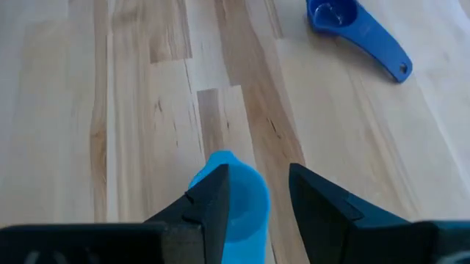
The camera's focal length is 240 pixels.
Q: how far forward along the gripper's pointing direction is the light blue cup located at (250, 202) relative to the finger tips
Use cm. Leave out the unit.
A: 5.5
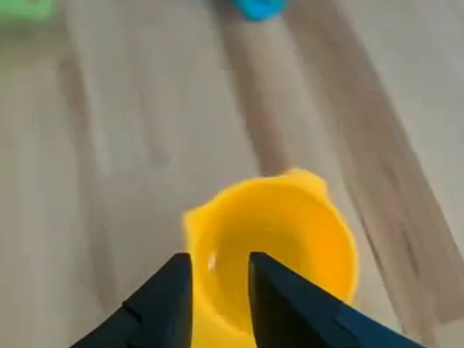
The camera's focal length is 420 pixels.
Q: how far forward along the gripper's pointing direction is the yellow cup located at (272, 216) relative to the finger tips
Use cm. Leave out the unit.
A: 8.1
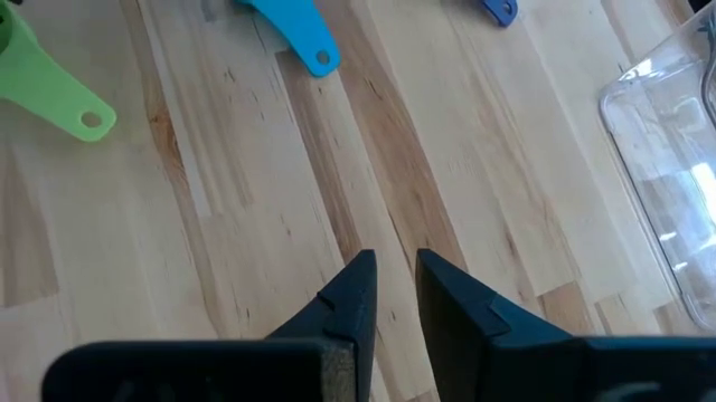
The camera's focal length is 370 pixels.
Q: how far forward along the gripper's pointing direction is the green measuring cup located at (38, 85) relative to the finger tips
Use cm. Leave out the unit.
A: 14.8
